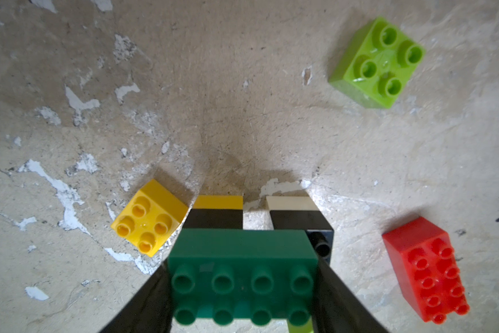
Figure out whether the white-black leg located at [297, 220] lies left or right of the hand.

Right

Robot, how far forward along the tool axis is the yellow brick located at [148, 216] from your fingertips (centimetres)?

2.8 centimetres

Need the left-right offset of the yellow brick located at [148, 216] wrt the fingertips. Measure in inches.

2.3 inches to the left

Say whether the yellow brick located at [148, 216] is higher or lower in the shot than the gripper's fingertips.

Higher

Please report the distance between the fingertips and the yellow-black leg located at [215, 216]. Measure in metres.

0.029 metres

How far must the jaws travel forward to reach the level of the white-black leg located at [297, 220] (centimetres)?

1.9 centimetres

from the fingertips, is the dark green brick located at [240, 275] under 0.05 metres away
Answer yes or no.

Yes

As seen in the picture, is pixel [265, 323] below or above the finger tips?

Below

